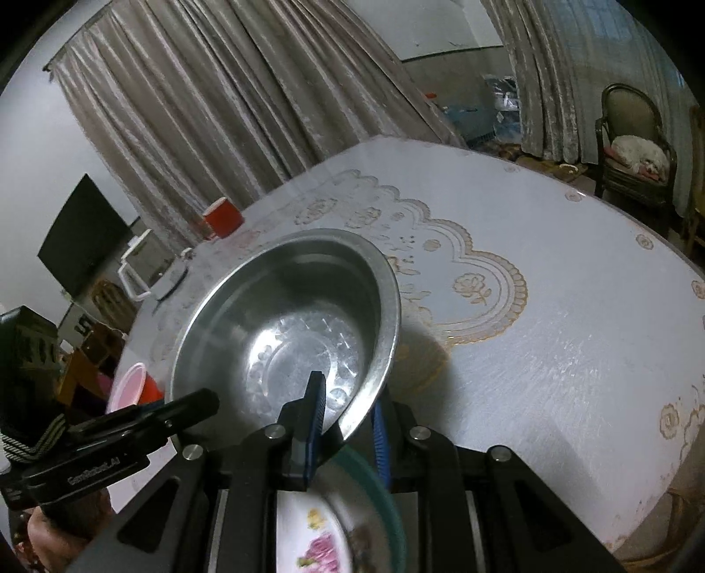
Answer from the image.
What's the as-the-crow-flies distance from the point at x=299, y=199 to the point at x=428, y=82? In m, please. Roughly 1.940 m
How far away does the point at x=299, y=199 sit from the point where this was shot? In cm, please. Roughly 58.3 cm
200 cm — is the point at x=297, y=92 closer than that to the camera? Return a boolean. True
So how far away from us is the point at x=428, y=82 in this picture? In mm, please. Roughly 1508 mm
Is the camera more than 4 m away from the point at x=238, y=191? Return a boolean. False
